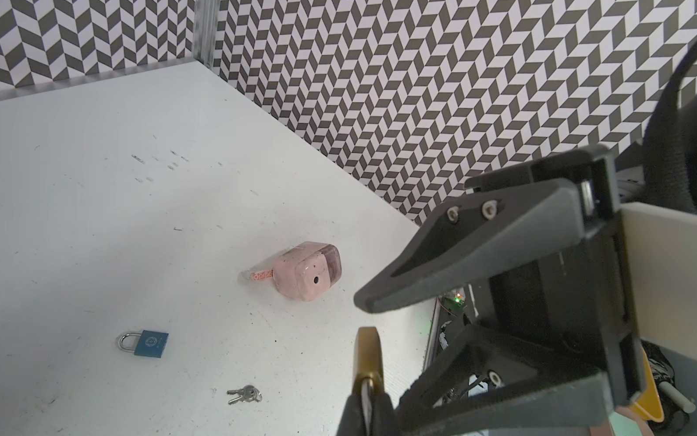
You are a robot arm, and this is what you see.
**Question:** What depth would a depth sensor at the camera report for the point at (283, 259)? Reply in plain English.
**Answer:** The camera's distance to the point at (283, 259) comes out to 15.9 inches.

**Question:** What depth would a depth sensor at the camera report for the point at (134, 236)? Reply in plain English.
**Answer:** The camera's distance to the point at (134, 236) comes out to 15.3 inches.

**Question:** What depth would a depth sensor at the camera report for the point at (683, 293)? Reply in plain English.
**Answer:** The camera's distance to the point at (683, 293) comes out to 3.5 inches.

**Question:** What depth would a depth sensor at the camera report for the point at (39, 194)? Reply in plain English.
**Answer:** The camera's distance to the point at (39, 194) comes out to 14.7 inches.

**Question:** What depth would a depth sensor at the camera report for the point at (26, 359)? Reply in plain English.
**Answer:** The camera's distance to the point at (26, 359) comes out to 10.8 inches.

